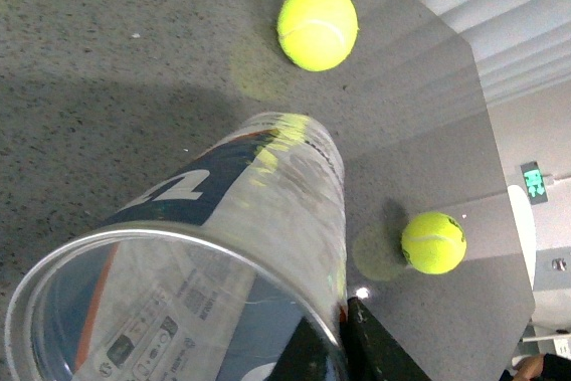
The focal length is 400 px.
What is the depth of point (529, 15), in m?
0.829
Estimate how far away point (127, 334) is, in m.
0.132
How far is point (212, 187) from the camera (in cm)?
9.7
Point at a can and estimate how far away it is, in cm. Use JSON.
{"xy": [149, 330], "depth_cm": 14.0}
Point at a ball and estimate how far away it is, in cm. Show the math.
Location: (317, 19)
Endpoints: (277, 27), (357, 27)
Apparent span = 357 - 277 = 80 px
Real span ≈ 6.5 cm
Depth = focal length × real span / apparent span = 400 × 6.5 / 80 = 32.5 cm
